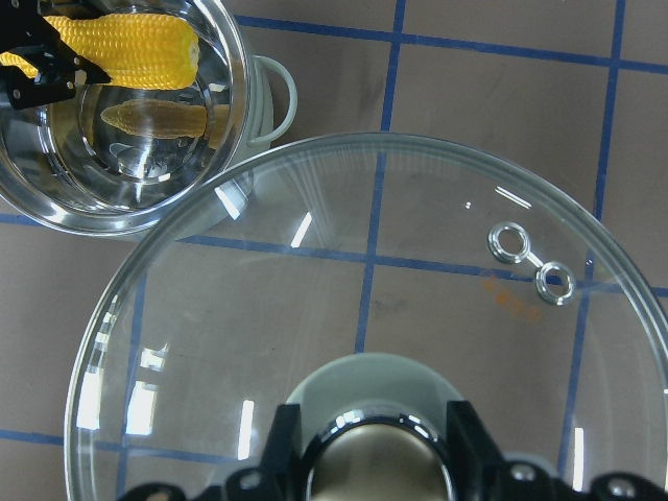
Operator: Which is at a greater distance from the camera, pixel [292, 297] or pixel [74, 16]?
Robot: pixel [292, 297]
Operator: Tell me if pixel [349, 409] is farther away than pixel [196, 119].
Robot: No
Operator: Depth-wise, which is further back, pixel [253, 65] or pixel [482, 459]?
Robot: pixel [253, 65]
Operator: Camera distance of pixel [320, 60]? In m, please. Leave out the unit.
Robot: 0.512
